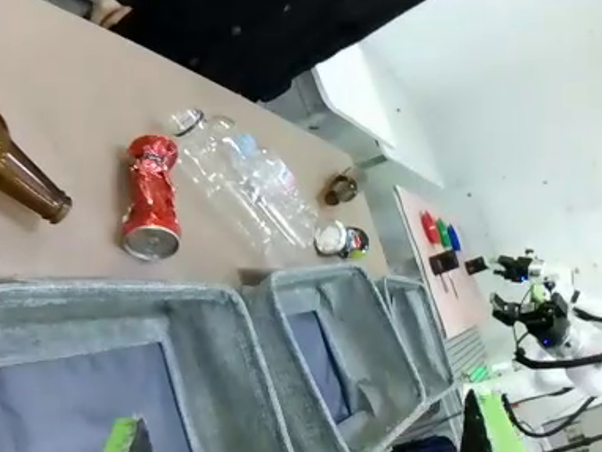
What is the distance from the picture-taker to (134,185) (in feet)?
1.739

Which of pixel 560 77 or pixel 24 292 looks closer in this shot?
pixel 24 292

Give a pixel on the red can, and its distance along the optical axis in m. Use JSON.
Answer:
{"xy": [152, 197], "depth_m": 0.521}

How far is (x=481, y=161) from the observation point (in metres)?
3.288

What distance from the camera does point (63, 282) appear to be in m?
0.338

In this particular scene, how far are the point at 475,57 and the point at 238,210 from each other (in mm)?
2722

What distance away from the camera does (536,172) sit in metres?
3.133

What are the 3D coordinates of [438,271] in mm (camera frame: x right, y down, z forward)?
(521, 168, 2108)

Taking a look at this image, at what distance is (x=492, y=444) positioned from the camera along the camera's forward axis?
119 mm

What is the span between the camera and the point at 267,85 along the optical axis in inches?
41.71

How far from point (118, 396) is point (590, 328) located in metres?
0.928

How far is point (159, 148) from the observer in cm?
55.6

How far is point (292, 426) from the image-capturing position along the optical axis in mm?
542

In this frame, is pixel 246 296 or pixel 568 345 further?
pixel 568 345

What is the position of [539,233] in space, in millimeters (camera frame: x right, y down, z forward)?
(1385, 30, 3122)

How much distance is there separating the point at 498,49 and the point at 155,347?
118.79 inches

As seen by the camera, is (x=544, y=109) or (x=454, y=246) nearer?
(x=454, y=246)

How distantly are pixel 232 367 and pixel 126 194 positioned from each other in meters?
0.202
